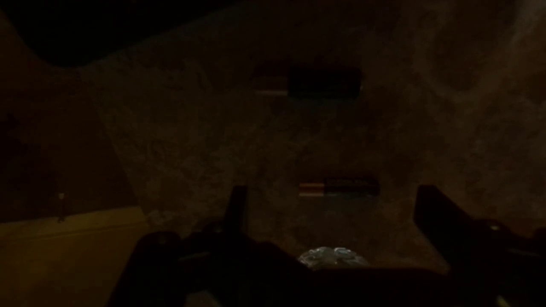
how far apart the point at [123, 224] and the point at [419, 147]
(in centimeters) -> ~78.4 centimeters
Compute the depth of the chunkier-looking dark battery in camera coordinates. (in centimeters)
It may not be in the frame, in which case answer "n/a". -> ~13.7 centimeters
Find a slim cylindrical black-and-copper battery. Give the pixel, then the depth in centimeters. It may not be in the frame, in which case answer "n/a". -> [346, 187], 16.8 centimeters
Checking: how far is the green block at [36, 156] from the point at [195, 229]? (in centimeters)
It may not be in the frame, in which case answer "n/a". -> n/a
